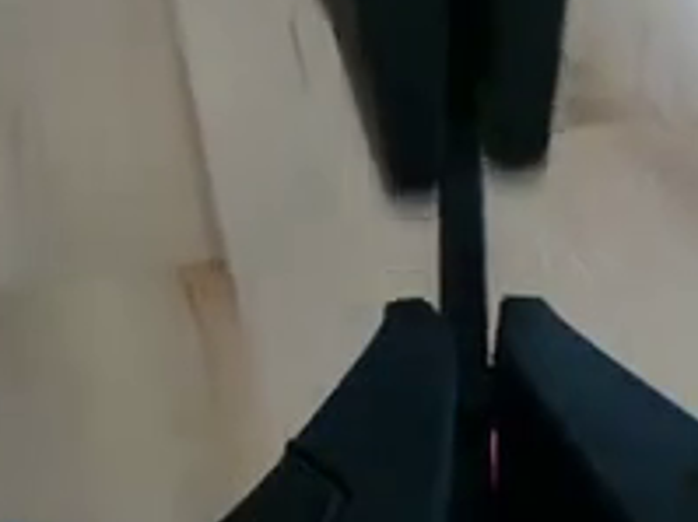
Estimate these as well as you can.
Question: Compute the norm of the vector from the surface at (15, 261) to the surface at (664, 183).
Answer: approximately 0.10 m

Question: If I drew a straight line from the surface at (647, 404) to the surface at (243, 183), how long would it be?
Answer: approximately 0.10 m

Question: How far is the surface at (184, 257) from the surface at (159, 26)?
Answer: approximately 0.04 m

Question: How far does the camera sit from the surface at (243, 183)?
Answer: approximately 0.17 m

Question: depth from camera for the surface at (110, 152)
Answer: approximately 0.17 m

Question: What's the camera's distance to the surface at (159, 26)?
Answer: approximately 0.18 m

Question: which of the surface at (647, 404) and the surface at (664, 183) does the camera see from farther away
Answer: the surface at (664, 183)

